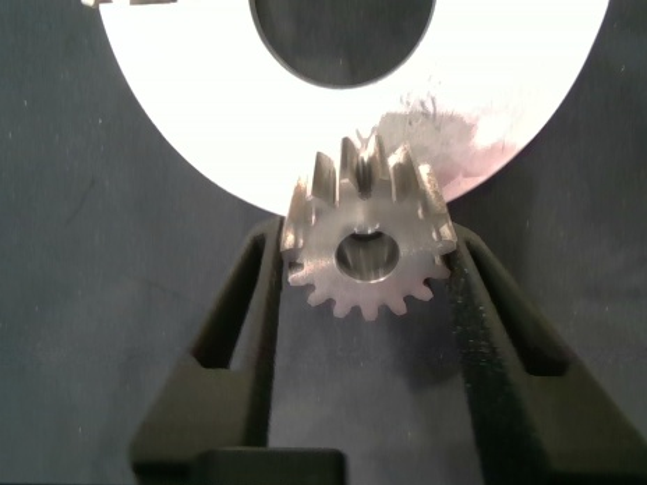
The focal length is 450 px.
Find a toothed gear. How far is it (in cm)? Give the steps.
Position in the image: (384, 259)
Endpoints: (344, 140), (383, 304)
Size in pixels = sqrt((383 - 344)**2 + (304 - 140)**2) = 169 px
True size ~ 4.5 cm
Distance = focal length * true size / size in pixels = 450 * 4.5 / 169 = 12.0 cm
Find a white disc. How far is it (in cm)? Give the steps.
Position in the image: (465, 103)
Endpoints: (142, 107), (557, 107)
Size in pixels = 557 - 142 = 415 px
True size ~ 12.3 cm
Distance = focal length * true size / size in pixels = 450 * 12.3 / 415 = 13.3 cm
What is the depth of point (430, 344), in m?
0.18
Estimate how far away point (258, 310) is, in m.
0.09
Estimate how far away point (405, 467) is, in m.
0.22
